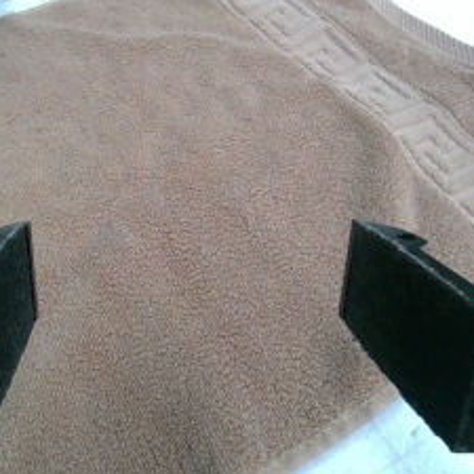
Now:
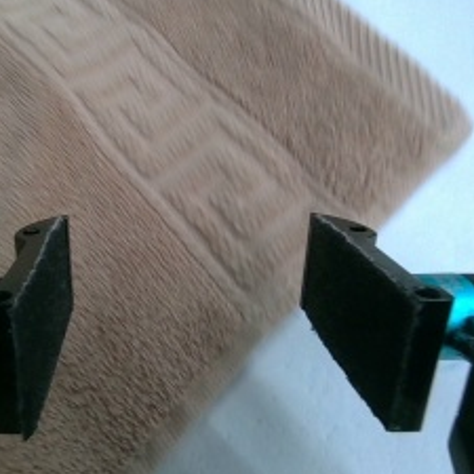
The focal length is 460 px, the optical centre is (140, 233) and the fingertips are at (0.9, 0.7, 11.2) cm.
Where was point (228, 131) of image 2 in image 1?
out of view
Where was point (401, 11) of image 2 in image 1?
out of view
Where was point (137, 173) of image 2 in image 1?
[443, 190]
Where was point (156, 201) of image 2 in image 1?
[459, 207]
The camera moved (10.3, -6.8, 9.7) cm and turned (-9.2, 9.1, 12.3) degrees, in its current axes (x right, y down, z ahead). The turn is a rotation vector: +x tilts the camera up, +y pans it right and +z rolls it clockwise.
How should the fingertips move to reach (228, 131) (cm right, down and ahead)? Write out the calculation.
Same point in image 1: out of view, so can't triangulate
Estimated depth ≈ 14.8 cm
Right of the camera = (x - centre x) * depth / focal length = (228 - 140) * 14.8 / 460 = 2.8 cm
Down from the camera = (y - centre y) * depth / focal length = (131 - 233) * 14.8 / 460 = -3.3 cm
From the fingertips = (right, down, depth) - fingertips = (2.8, -3.3, 14.8) - (0.9, 0.7, 11.2) = (1.9, -4.0, 3.6) cm
Between the fingers? no
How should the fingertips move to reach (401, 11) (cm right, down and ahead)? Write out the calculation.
Same point in image 1: out of view, so can't triangulate
Estimated depth ≈ 16.8 cm
Right of the camera = (x - centre x) * depth / focal length = (401 - 140) * 16.8 / 460 = 9.5 cm
Down from the camera = (y - centre y) * depth / focal length = (11 - 233) * 16.8 / 460 = -8.1 cm
From the fingertips = (right, down, depth) - fingertips = (9.5, -8.1, 16.8) - (0.9, 0.7, 11.2) = (8.6, -8.8, 5.6) cm
Between the fingers? no
